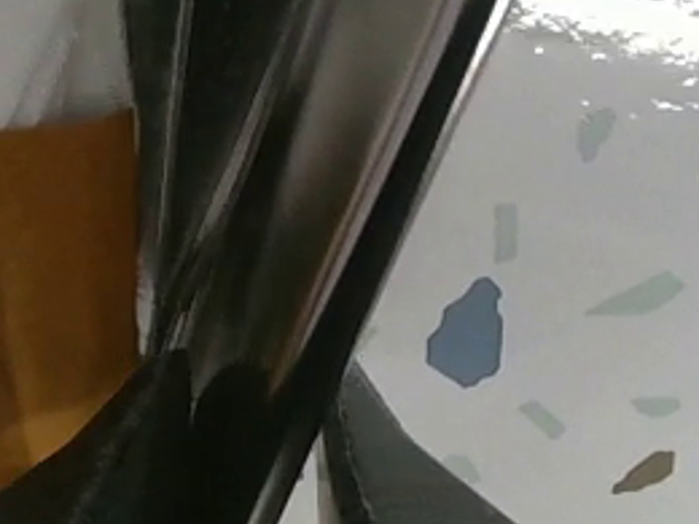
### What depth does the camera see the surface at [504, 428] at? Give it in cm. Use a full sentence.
From where the picture was taken, the surface at [504, 428] is about 17.9 cm away.

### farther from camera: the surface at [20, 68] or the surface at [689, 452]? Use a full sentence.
Of the surface at [20, 68] and the surface at [689, 452], the more remote from the camera is the surface at [689, 452].

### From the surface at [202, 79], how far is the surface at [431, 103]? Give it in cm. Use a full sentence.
As the crow flies, the surface at [202, 79] to the surface at [431, 103] is 5.0 cm.

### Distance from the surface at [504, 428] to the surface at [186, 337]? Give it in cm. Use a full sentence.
The direct distance between the surface at [186, 337] and the surface at [504, 428] works out to 5.8 cm.

